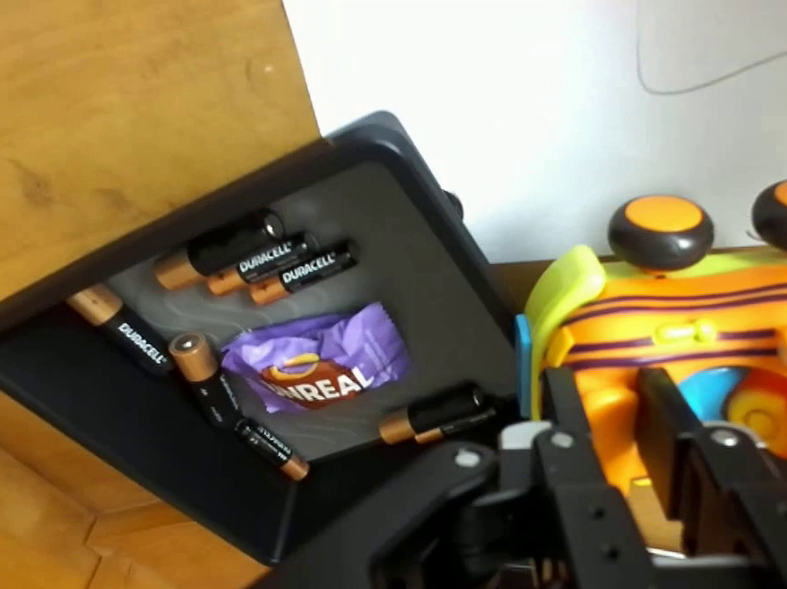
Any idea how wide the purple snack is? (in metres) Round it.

I'd estimate 0.04 m.

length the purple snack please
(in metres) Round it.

Best guess, 0.06 m.

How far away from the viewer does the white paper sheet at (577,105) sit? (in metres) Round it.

About 0.21 m from the camera.

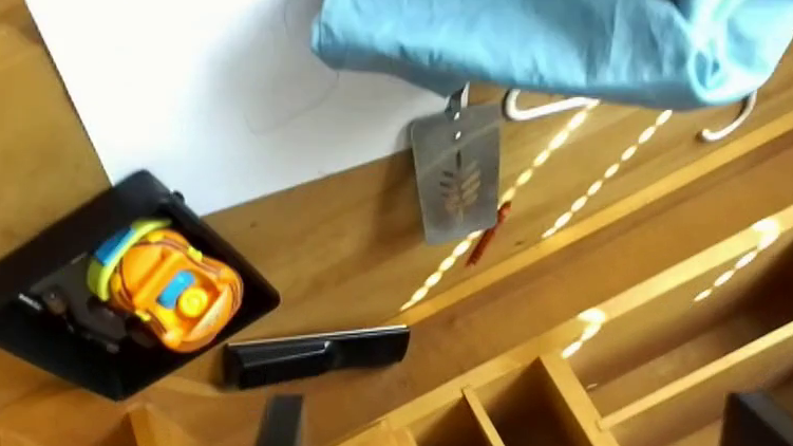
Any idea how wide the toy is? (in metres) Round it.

I'd estimate 0.06 m.

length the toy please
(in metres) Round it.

Best guess, 0.11 m.

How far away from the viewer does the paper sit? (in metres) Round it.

About 0.52 m from the camera.

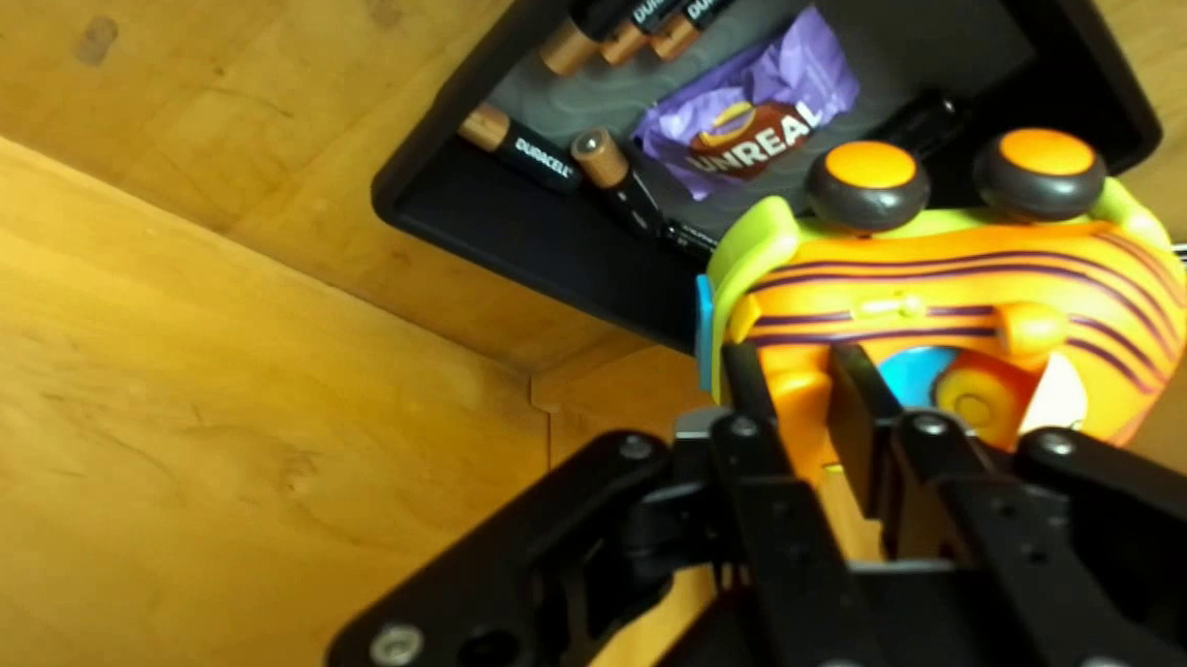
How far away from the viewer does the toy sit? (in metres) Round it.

About 0.16 m from the camera.

